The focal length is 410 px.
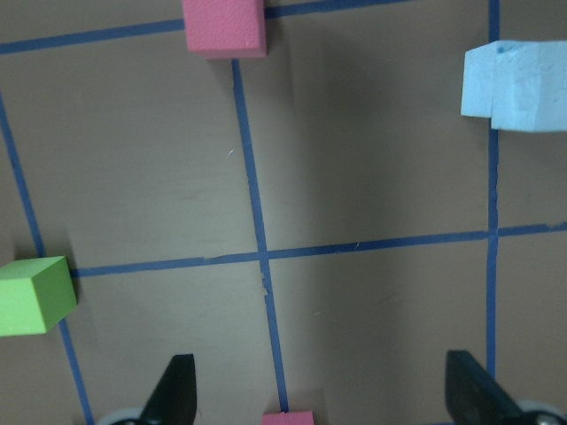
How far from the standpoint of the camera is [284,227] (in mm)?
426

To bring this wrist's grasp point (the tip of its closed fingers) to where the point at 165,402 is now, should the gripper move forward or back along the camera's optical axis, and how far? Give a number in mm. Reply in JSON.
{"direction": "back", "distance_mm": 46}

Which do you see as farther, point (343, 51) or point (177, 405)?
point (343, 51)

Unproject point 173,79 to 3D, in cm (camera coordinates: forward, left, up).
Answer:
(39.5, 10.8, 13.0)

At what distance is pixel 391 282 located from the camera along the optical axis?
1.432ft

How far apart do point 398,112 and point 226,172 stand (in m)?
0.18

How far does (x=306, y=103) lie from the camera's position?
0.40 m

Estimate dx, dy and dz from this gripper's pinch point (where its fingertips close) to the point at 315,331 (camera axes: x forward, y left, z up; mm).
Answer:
(293, -21, -72)

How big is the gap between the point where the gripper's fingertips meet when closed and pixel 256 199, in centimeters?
27.3

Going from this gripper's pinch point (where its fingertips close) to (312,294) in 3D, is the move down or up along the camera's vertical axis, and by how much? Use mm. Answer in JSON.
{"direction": "down", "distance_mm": 29}

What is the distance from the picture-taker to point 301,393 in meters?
0.47

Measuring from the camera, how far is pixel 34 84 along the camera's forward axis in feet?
1.31

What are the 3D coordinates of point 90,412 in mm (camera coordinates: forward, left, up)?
(490, 233, -237)

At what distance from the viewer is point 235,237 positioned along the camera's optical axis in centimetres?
43.1

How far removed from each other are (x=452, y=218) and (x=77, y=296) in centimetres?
41.0

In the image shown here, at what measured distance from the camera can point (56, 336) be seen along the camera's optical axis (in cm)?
46.7

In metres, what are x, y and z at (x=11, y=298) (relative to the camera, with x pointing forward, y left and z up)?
(0.390, 0.261, -0.081)

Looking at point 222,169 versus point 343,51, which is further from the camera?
point 222,169

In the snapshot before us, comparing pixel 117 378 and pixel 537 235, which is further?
pixel 117 378

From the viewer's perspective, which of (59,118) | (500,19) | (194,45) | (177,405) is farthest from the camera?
(59,118)

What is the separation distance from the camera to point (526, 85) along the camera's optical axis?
1.082 ft

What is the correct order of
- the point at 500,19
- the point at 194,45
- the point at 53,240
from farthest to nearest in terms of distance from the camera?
the point at 53,240
the point at 500,19
the point at 194,45

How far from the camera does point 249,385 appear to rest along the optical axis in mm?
473

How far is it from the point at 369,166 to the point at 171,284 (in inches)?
9.65

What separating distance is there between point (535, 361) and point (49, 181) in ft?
1.83

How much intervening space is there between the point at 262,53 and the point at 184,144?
4.64 inches

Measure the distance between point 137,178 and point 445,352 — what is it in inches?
14.96
